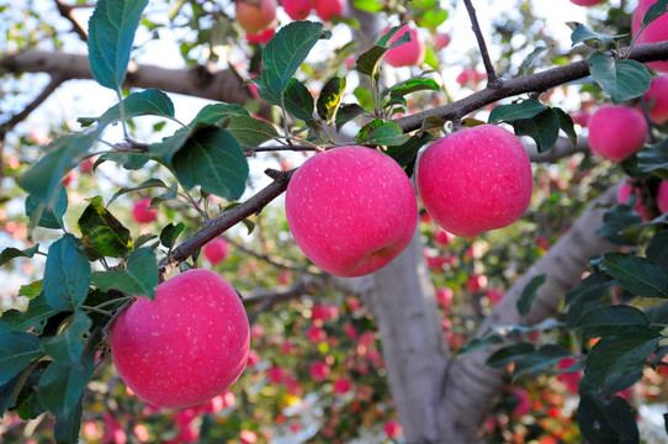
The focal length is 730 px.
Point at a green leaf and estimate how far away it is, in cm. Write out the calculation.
Position in the image: (134, 109)
Edges: (79, 122), (170, 99)
Size in pixels = √((170 - 79)² + (122 - 99)²) = 94 px
Physical size ≈ 5.5 cm
Distance from the camera = focal length × physical size / size in pixels = 730 × 5.5 / 94 = 42.7 cm
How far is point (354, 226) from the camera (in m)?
0.441
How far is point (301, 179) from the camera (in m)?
0.451
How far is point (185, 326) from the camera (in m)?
0.440
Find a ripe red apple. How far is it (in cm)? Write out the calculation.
Position in the image: (183, 341)
Edges: (128, 386), (238, 295)
Size in pixels = √((238 - 128)² + (386 - 295)²) = 143 px
Physical size ≈ 8.7 cm
Distance from the camera = focal length × physical size / size in pixels = 730 × 8.7 / 143 = 44.4 cm
